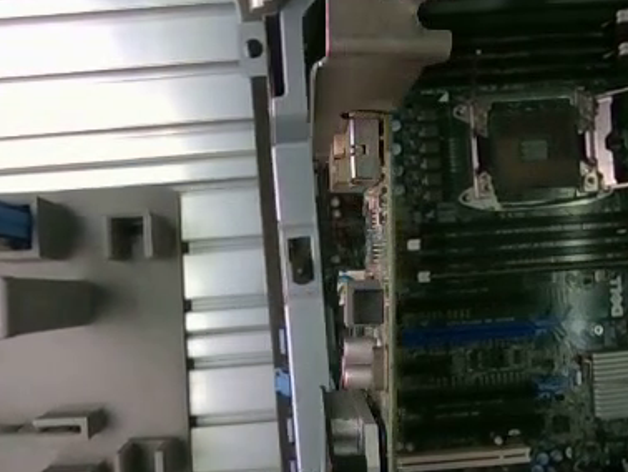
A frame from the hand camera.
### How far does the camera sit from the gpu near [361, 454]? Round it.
0.14 m

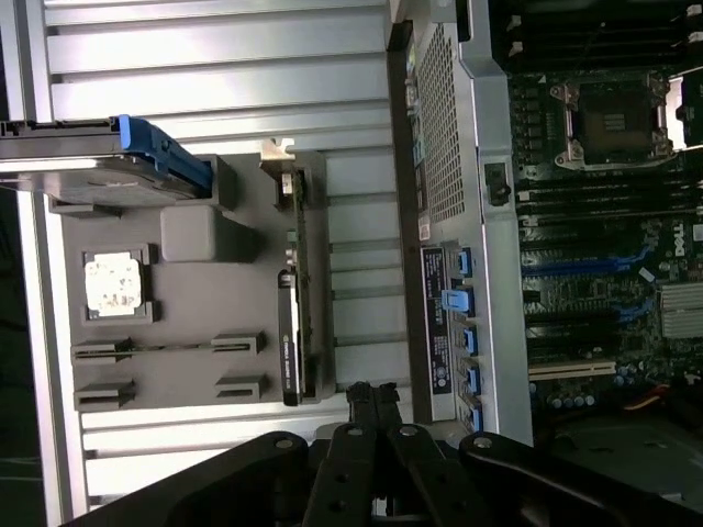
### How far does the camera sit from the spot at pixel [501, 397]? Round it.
0.20 m

